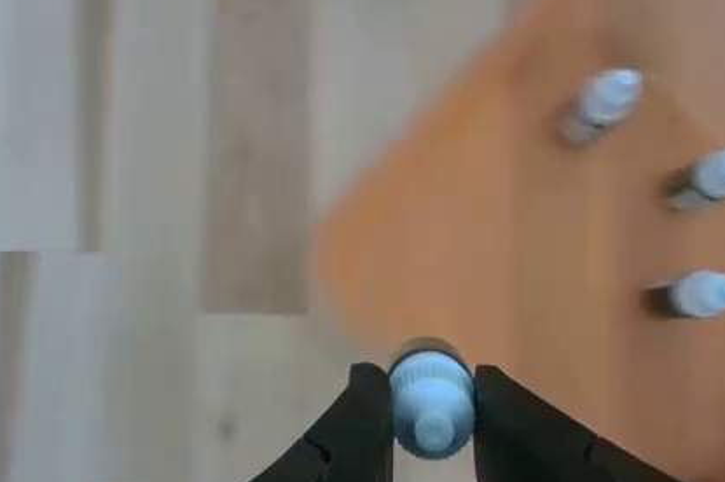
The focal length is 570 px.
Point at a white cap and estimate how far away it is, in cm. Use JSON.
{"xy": [706, 294], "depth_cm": 21.7}
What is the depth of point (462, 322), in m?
0.245
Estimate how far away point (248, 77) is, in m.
0.248
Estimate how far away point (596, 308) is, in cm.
24.9
